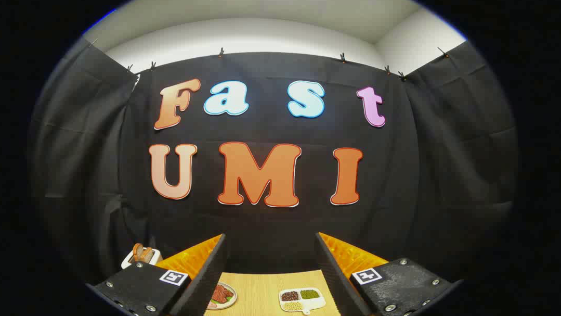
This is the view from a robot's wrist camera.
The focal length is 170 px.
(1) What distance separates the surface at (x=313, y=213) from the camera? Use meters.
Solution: The surface at (x=313, y=213) appears at a camera distance of 0.696 meters.
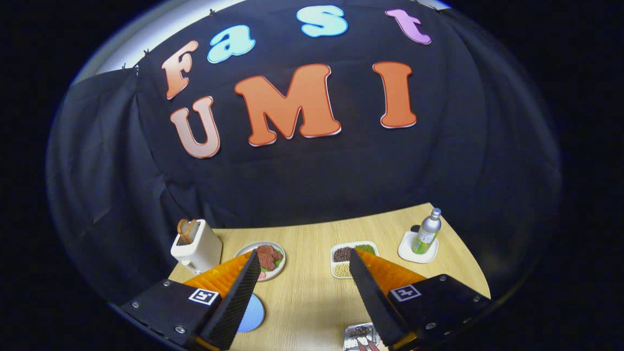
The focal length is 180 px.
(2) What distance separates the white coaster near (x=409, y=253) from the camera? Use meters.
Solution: The white coaster near (x=409, y=253) appears at a camera distance of 0.443 meters.
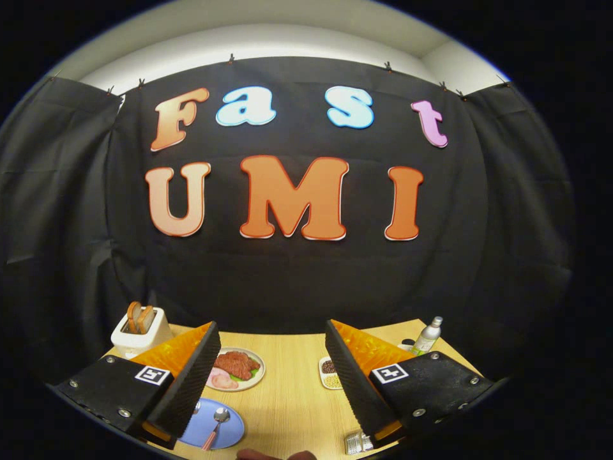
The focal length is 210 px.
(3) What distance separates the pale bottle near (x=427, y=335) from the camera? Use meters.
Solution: The pale bottle near (x=427, y=335) appears at a camera distance of 0.410 meters.
